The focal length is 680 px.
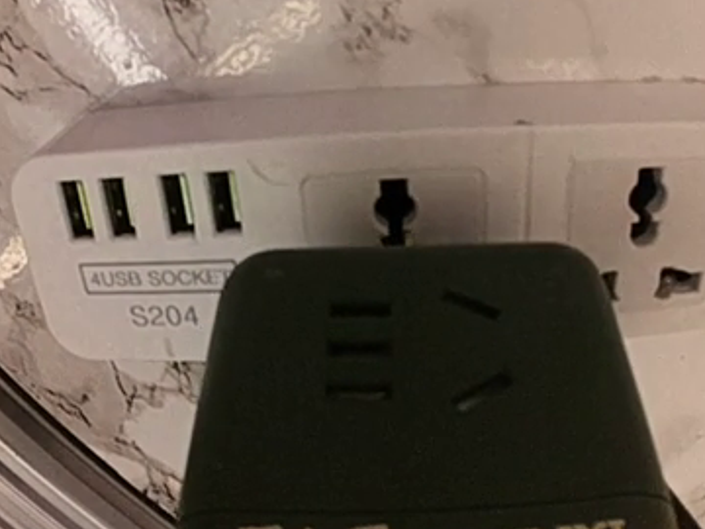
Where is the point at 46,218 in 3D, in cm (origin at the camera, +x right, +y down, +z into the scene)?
(-6.3, -0.8, 12.9)

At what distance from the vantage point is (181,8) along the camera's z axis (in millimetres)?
137

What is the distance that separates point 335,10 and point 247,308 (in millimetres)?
77

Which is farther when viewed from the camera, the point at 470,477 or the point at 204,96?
the point at 204,96

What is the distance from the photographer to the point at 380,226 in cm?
12.7

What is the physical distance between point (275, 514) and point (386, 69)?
102 mm

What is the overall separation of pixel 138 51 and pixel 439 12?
6.7 centimetres

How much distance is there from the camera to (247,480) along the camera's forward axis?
0.070 m

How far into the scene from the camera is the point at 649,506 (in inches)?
2.54

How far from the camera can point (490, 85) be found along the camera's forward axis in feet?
0.468

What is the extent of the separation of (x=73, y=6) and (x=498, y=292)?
11.4 centimetres

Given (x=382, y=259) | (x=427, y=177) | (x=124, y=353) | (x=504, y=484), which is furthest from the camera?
(x=124, y=353)

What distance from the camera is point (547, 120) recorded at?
0.119 m

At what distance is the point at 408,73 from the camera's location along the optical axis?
0.467 ft

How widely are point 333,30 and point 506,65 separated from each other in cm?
3.8

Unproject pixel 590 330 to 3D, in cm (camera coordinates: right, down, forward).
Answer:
(3.0, 0.9, 8.3)

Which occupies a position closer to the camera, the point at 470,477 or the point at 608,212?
the point at 470,477

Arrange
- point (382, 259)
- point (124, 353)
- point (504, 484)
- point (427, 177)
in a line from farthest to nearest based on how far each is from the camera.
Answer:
1. point (124, 353)
2. point (427, 177)
3. point (382, 259)
4. point (504, 484)

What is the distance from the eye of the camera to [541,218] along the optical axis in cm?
12.5

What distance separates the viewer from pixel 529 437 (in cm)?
7.2

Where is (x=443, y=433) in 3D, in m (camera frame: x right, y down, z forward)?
(0.010, 0.019, 0.073)

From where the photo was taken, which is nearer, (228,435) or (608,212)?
(228,435)
